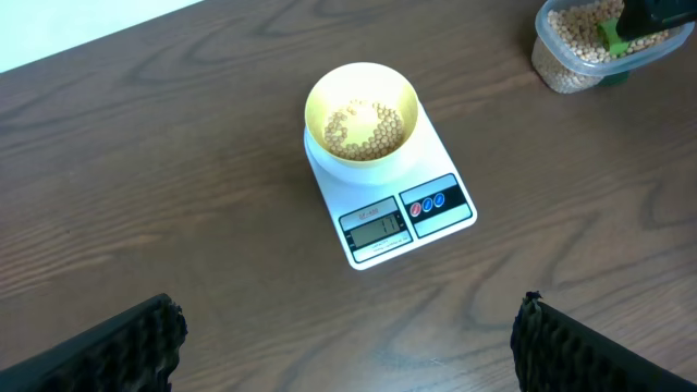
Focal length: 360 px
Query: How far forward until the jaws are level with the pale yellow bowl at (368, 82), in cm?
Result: 34.5 cm.
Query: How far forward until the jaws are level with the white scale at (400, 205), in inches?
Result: 11.0 in.
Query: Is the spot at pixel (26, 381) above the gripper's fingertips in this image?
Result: No.
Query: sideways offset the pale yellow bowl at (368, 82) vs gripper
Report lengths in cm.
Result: Right by 1.9 cm.
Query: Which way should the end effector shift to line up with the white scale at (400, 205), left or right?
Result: Right.
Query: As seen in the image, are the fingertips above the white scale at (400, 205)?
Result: No.
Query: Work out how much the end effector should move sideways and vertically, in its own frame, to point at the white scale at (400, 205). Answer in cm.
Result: Right by 5.4 cm, then down by 11.1 cm.
